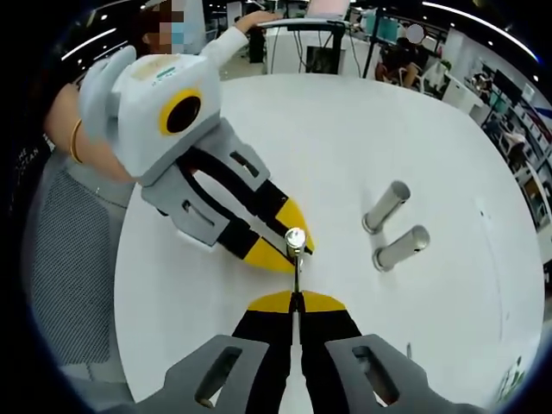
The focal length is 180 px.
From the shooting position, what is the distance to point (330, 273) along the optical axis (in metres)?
0.16

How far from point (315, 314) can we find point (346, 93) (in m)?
0.42

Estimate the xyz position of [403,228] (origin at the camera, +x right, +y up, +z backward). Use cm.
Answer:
(13.2, -2.1, -17.8)

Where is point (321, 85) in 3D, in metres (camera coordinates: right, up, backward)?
(0.078, 0.291, -0.350)

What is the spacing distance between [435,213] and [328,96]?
0.986 feet

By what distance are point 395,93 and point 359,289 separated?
0.53 meters

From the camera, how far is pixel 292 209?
0.14m

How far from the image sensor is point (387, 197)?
0.446 feet

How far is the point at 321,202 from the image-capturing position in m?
0.19

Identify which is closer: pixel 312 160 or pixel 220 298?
pixel 220 298

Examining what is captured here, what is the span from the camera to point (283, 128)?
25.7cm

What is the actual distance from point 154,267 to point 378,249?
0.24 metres

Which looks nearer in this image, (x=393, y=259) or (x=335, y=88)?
(x=393, y=259)

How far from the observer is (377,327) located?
5.05 inches

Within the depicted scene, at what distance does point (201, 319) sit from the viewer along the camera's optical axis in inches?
5.18

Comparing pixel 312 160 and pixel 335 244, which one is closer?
pixel 335 244

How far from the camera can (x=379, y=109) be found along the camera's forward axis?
30.7cm
